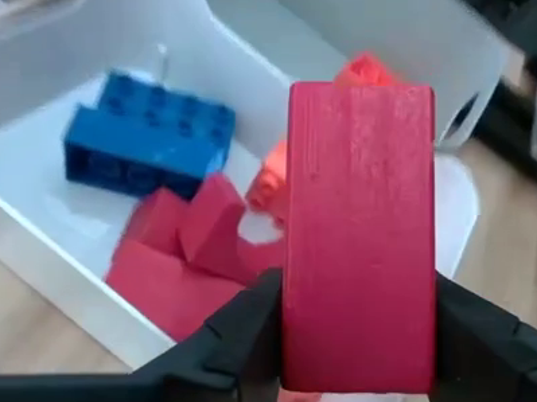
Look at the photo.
How far into the scene is the red block, counting from the camera?

I'd estimate 0.081 m.

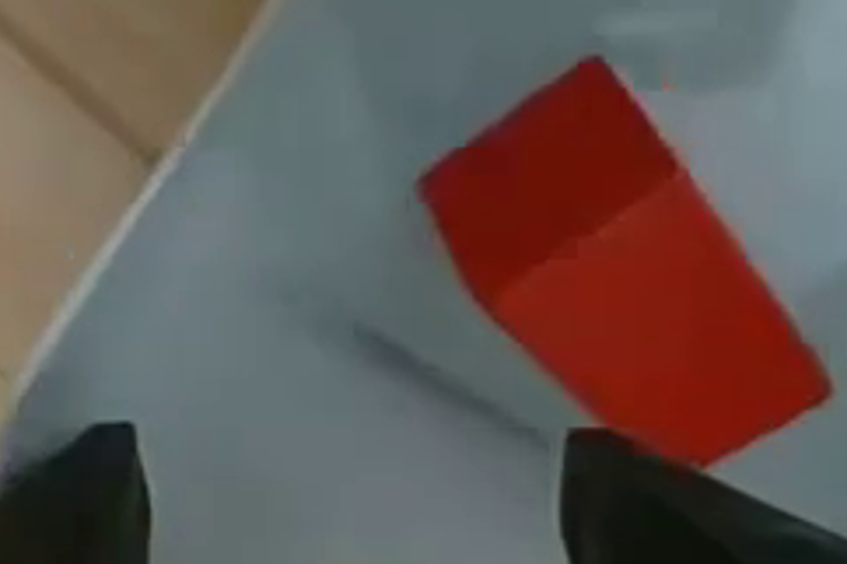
How far into the scene is the single red block, counting from the camera?

I'd estimate 0.136 m.

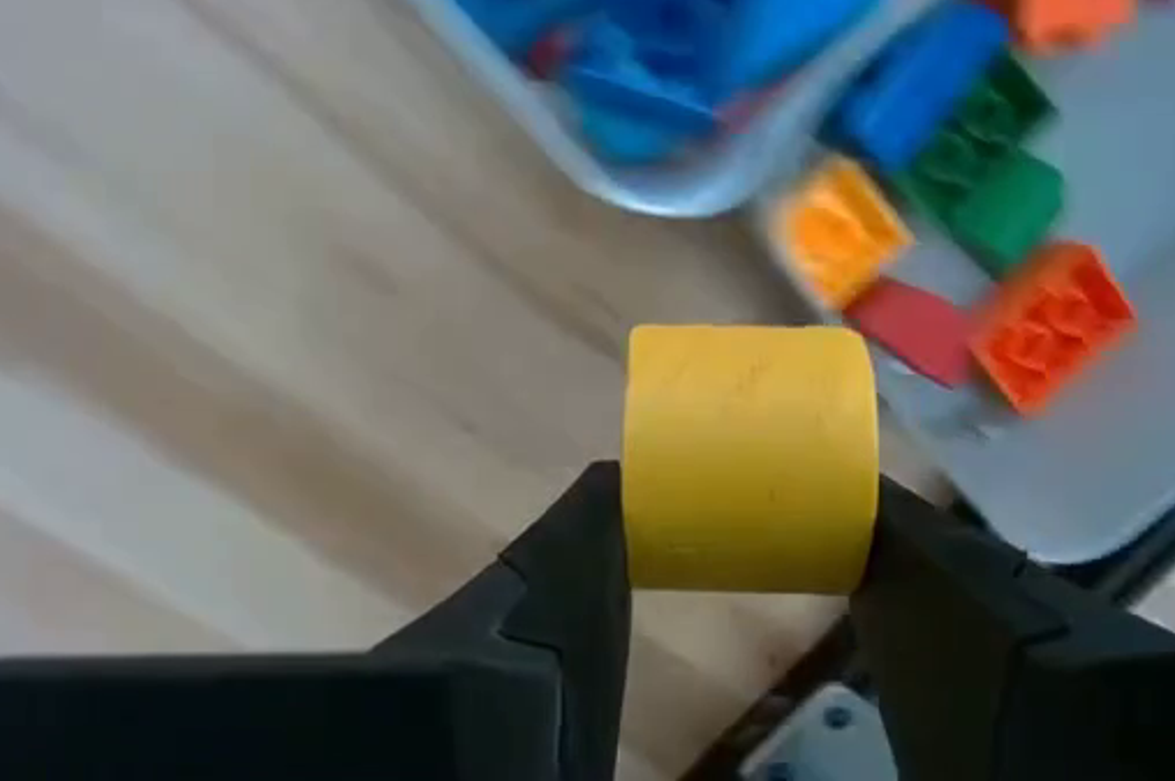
How far into the scene is the small yellow-orange block at [843, 225], counting from the camera?

I'd estimate 0.200 m.

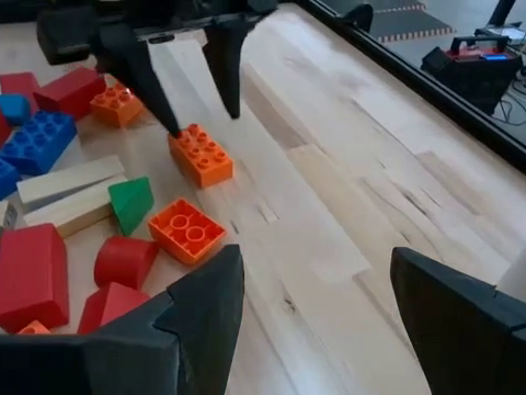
How far into the scene is the orange brick, counting from the camera?

I'd estimate 0.315 m.

